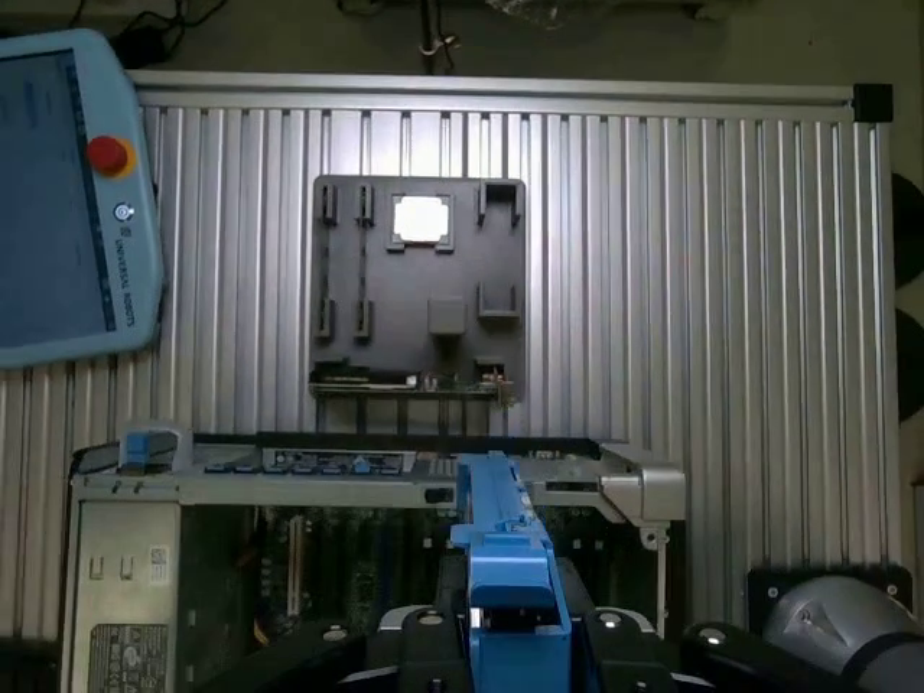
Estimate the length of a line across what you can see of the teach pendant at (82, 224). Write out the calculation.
Physical size: about 29.9 cm
Edge pixels: (82, 29), (82, 358)
Size in the image = 358 - 29 = 329 px
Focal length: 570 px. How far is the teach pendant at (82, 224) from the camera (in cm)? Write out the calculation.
Distance from the camera = focal length * physical size / size in the image = 570 * 29.9 / 329 = 51.8 cm
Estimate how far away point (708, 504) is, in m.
0.556
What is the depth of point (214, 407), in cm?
54.0
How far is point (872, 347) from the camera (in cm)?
56.8
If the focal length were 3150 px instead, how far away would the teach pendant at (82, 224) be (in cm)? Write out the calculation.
Distance from the camera = focal length * physical size / size in the image = 3150 * 29.9 / 329 = 286.3 cm
